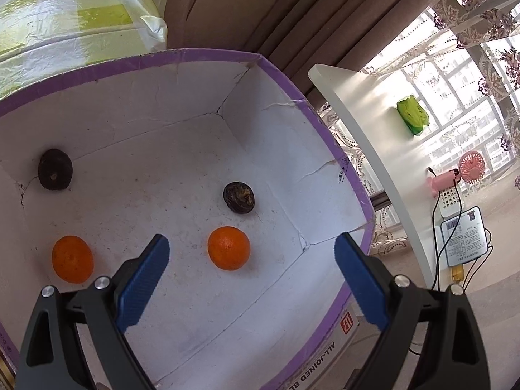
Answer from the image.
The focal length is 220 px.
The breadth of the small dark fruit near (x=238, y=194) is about 3.6cm.
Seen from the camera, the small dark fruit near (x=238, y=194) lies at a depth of 25.0cm.
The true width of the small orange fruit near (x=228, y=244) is 4.2cm.
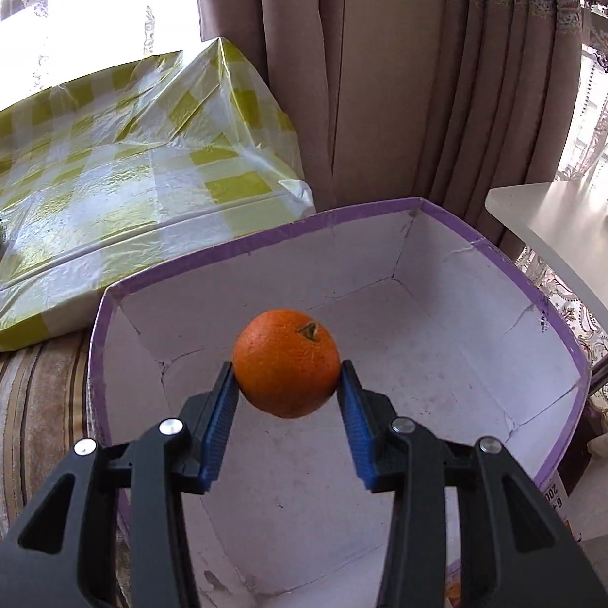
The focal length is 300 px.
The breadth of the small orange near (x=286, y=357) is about 4.1cm.
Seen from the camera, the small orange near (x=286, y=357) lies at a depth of 10.3cm.
